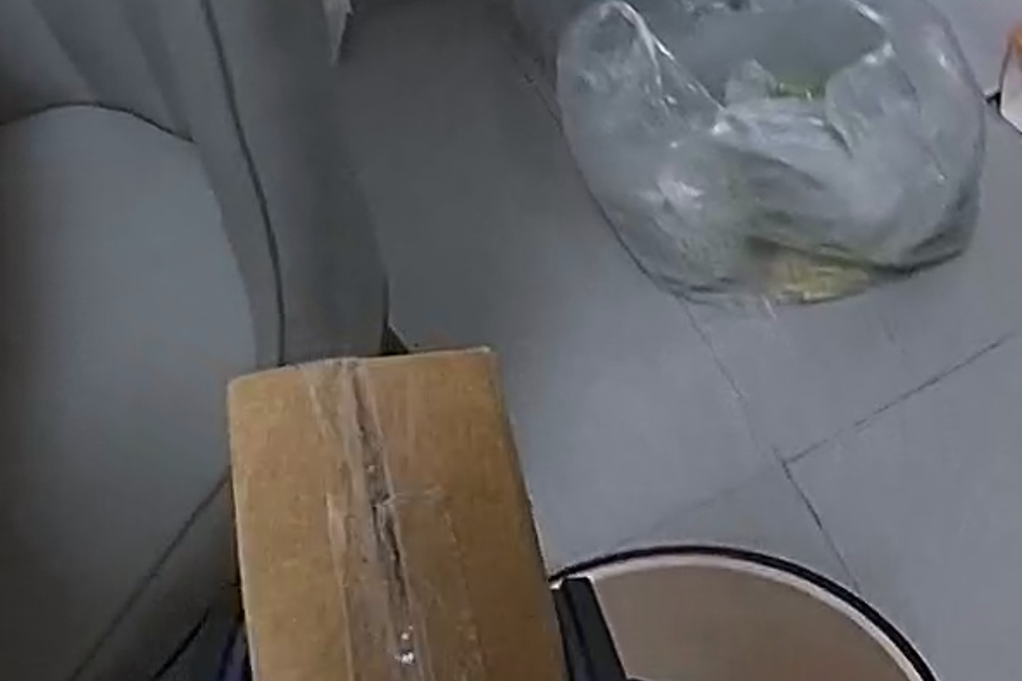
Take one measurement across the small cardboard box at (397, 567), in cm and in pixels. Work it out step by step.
True size ≈ 3.0 cm
Endpoints: (244, 593), (536, 544)
Size in pixels = √((536 − 244)² + (593 − 544)²) = 296 px
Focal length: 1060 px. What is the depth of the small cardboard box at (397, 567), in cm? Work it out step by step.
Depth = focal length × true size ÷ size in pixels = 1060 × 3.0 ÷ 296 = 10.7 cm
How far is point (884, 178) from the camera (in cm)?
76.4
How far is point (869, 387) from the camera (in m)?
0.869
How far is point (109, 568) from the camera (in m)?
0.474
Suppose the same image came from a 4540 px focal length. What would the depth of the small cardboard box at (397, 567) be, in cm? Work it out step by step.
Depth = focal length × true size ÷ size in pixels = 4540 × 3.0 ÷ 296 = 46.0 cm
